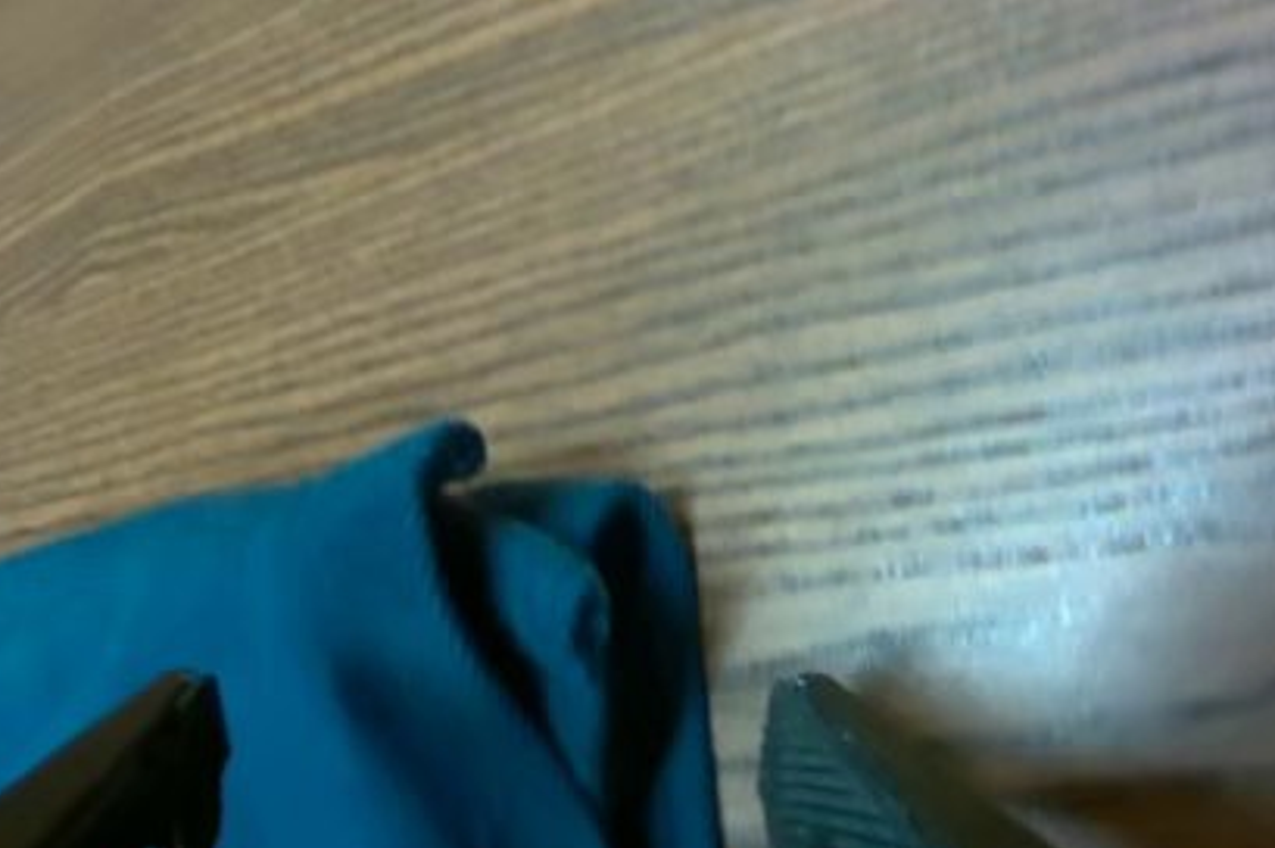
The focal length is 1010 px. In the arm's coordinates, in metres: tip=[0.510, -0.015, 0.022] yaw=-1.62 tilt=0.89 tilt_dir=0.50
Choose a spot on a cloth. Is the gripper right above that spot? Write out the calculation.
Cloth: at (441, 628)
Going straight down, the gripper lands at: (613, 714)
Offset right in the picture ≈ -0.021 m
Offset up in the picture ≈ 0.010 m
Picture right, in the arm's axes = (cos(yaw), sin(yaw)) = (cos(-1.62), sin(-1.62)) = (-0.049, -0.999)
Picture up, in the arm's axes = (-sin(yaw), cos(yaw)) = (0.999, -0.049)
Move = offset right × picture right + offset up × picture up = -0.021 × (-0.049, -0.999) + 0.010 × (0.999, -0.049) = (0.011, 0.020) m
Goal = tip + move = (0.510, -0.015) + (0.011, 0.020) = (0.521, 0.005) m
Length of the move = √(0.011² + 0.020²) = 0.023 m
Lined up (within 0.02 m)? 0.023 ≥ 0.02, so no
